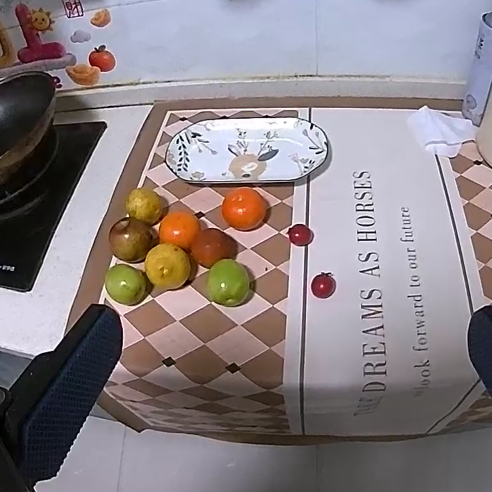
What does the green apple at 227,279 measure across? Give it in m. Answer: 0.06 m
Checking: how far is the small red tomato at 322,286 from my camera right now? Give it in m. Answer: 0.54 m
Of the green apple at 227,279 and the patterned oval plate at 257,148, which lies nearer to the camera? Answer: the green apple
